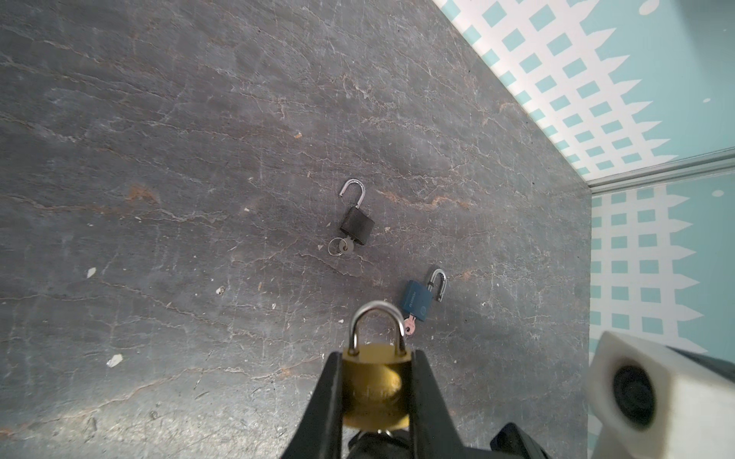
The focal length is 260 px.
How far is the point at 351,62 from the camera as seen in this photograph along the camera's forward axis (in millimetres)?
321

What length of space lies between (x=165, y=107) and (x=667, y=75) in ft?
2.473

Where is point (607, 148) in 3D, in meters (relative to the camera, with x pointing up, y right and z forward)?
(0.164, 0.568, 0.619)

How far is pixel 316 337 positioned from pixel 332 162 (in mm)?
174

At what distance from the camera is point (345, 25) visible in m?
0.322

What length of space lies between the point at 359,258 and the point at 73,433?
9.24 inches

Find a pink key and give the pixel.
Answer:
(410, 328)

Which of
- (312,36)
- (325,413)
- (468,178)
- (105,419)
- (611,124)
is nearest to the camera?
(325,413)

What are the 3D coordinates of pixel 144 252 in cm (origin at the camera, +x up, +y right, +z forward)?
(-2.2, -17.3, 19.5)

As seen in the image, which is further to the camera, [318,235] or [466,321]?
[466,321]

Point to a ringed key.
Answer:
(342, 246)

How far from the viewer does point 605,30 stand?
16.82 inches

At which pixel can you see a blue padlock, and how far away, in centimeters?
(416, 299), 30.9 centimeters

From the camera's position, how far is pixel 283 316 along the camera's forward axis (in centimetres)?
24.0

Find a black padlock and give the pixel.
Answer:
(357,227)

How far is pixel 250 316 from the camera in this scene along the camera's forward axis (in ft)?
0.742

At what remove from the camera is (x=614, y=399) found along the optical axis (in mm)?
99

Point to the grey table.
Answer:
[159, 159]

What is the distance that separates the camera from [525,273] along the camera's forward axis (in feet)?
1.535

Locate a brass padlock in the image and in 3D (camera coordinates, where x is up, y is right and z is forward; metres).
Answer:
(373, 381), at (-0.046, 0.000, 0.078)

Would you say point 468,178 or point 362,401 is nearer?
point 362,401

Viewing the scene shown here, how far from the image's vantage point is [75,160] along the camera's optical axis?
0.596 feet

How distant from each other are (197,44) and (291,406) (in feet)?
1.046
